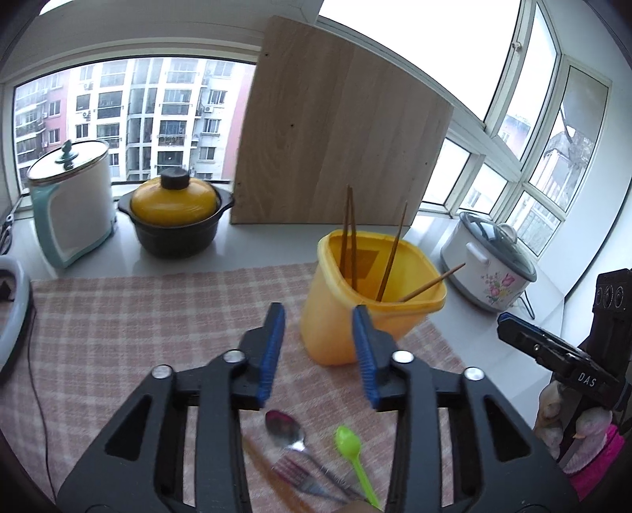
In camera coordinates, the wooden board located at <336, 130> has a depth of four hundred forty-eight millimetres.
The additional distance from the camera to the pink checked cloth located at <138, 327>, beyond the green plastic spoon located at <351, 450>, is forty-six millimetres.
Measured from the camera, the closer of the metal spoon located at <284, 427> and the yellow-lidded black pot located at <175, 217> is the metal spoon.
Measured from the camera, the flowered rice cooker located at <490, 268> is four hundred thirty-one millimetres away.
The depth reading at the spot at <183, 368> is two hundred twenty-one millimetres.
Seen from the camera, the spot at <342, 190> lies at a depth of five hundred forty millimetres.
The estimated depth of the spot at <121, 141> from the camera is three hundred fifty-six millimetres.
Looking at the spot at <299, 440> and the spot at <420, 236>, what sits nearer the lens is the spot at <299, 440>.
